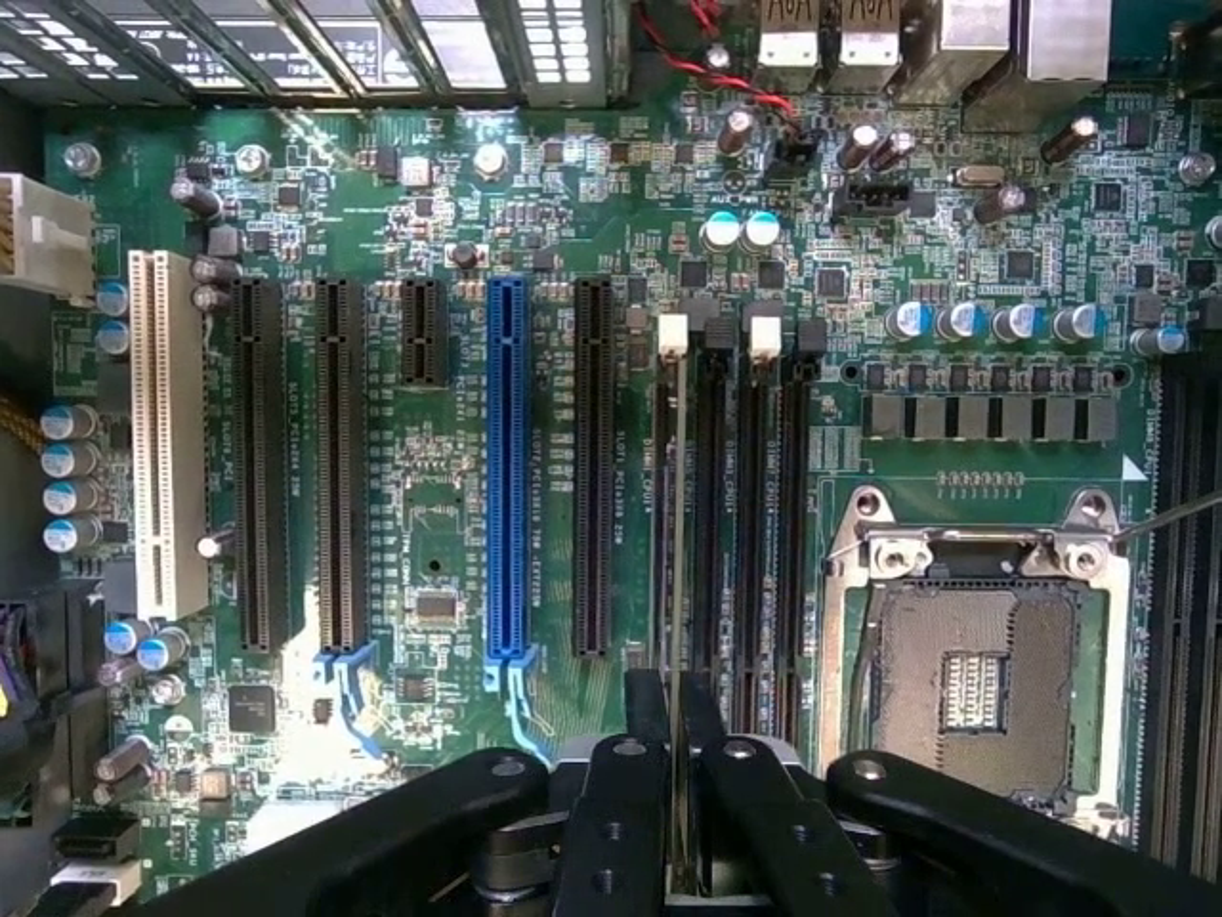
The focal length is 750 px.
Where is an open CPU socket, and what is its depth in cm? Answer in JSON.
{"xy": [974, 660], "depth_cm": 18.6}
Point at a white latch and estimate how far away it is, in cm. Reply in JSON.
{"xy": [673, 339], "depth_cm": 16.6}
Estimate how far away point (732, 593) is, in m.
0.18
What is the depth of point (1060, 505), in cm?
18.4
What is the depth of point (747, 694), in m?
0.18
